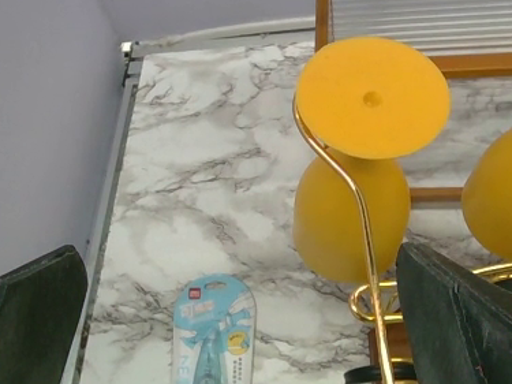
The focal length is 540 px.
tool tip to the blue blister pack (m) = 0.368
